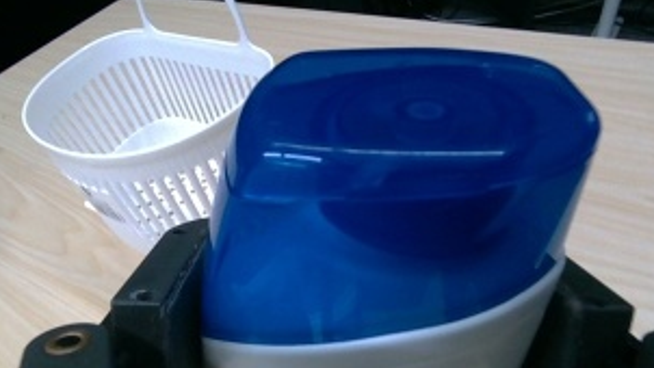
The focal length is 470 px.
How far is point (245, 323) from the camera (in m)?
0.071
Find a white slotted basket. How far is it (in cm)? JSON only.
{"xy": [133, 109], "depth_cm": 34.8}
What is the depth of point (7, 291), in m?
0.325
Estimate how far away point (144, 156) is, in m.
0.226
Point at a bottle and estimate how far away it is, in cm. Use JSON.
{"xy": [334, 319], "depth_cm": 6.5}
